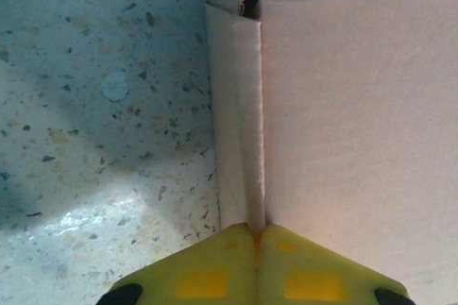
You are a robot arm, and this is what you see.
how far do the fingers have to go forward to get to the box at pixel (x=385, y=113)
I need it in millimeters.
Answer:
~19 mm
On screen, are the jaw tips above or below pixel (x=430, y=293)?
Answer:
above
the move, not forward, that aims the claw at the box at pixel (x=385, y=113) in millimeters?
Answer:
right 34 mm; up 29 mm
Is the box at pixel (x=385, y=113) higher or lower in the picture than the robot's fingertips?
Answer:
higher
